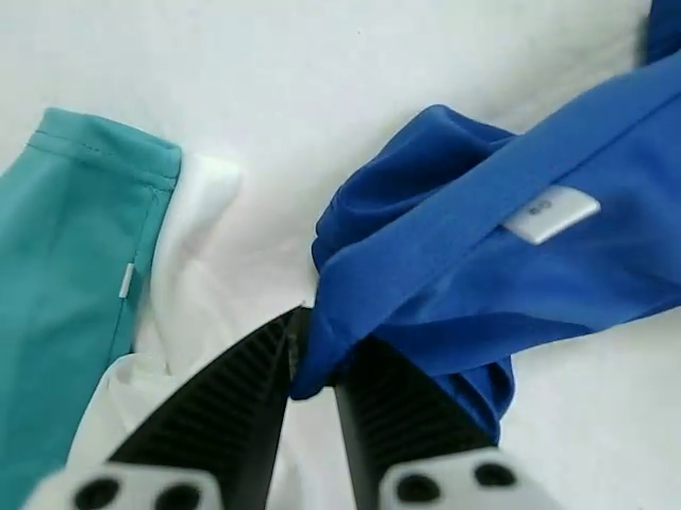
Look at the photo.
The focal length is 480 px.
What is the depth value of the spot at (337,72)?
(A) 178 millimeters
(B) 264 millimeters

A

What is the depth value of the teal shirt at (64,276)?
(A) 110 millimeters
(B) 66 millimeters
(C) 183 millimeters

C

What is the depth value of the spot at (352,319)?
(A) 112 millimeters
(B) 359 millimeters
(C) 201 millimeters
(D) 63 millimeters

A

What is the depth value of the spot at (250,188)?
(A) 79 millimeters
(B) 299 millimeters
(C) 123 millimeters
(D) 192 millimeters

D

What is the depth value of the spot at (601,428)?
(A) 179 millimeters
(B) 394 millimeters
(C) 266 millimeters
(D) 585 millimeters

A

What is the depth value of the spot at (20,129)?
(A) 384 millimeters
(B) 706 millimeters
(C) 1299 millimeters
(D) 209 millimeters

D

